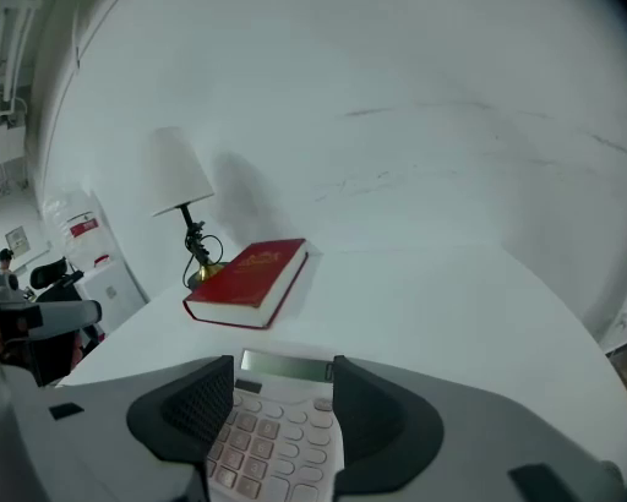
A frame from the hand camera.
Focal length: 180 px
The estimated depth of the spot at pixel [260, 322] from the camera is 254 mm.
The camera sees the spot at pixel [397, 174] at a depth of 361 mm.
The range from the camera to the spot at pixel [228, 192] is 460 mm.
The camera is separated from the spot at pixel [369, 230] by 423 mm.
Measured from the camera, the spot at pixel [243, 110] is 363 mm away.
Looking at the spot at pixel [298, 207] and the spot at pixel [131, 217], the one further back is the spot at pixel [131, 217].
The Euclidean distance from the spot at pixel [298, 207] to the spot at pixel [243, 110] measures 272 mm.
